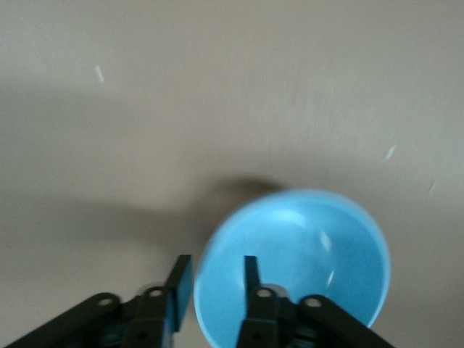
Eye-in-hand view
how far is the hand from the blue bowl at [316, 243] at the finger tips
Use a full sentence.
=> The blue bowl sits 8.9 centimeters from the gripper's fingertips.
